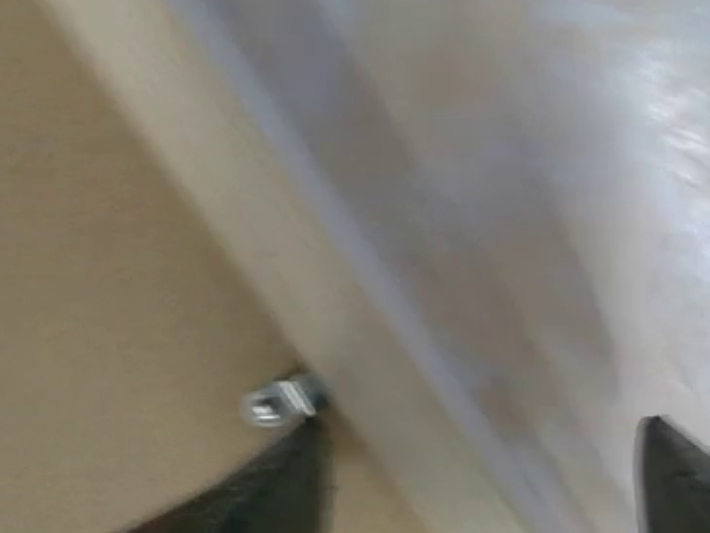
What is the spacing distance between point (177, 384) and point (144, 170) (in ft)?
0.134

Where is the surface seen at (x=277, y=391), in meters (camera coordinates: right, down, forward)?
(-0.014, 0.024, 0.162)

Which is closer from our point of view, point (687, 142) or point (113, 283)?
point (687, 142)

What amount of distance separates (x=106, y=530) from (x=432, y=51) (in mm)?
116

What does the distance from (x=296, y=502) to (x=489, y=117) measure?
0.072 metres

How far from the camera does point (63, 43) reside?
0.495ft

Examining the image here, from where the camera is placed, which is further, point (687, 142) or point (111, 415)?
point (111, 415)

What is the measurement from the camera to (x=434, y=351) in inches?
6.29

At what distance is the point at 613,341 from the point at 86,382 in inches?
3.97

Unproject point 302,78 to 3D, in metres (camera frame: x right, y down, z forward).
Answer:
(-0.008, -0.032, 0.150)

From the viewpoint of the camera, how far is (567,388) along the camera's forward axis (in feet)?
0.519

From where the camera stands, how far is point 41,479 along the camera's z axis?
178 millimetres

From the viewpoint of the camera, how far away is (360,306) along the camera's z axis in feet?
0.507

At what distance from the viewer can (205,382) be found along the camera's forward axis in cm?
16.6

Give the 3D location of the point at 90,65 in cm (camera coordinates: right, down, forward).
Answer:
(-4.3, -3.3, 15.1)

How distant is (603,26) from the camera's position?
140mm

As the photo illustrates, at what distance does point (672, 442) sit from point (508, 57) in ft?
0.229

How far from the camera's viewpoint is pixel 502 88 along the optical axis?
14.5 cm

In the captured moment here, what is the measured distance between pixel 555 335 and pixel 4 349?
0.104m

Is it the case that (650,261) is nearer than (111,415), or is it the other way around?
(650,261)

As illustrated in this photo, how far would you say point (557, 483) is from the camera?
164 mm
